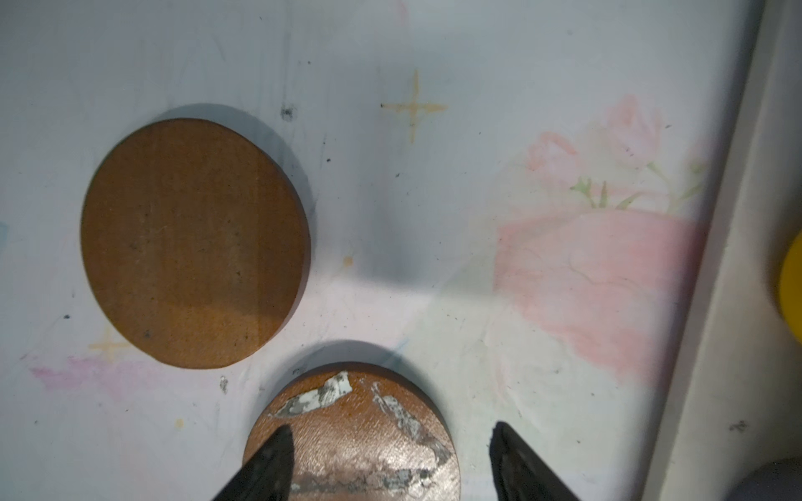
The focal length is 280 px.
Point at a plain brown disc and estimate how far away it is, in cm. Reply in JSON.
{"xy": [195, 245], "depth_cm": 13.6}
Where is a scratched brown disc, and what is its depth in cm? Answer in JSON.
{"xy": [360, 437], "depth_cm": 13.9}
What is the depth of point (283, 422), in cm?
14.0
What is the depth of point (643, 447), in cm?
14.1
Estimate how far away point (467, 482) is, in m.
0.149
